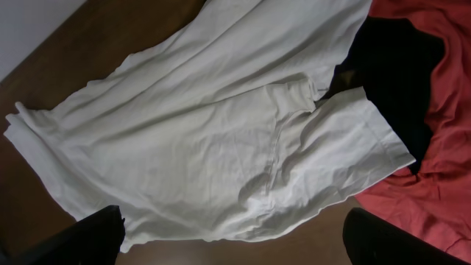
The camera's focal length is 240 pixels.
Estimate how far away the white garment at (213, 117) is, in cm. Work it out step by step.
Real span ≈ 36.8 cm
Opposite edges: (170, 36), (277, 236)
Span in pixels = sqrt((277 - 170)^2 + (236 - 36)^2) = 227 px
Distance = focal length * real span / span in pixels = 240 * 36.8 / 227 = 38.9 cm
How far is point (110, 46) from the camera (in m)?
0.418
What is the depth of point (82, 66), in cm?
43.8
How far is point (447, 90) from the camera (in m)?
0.273
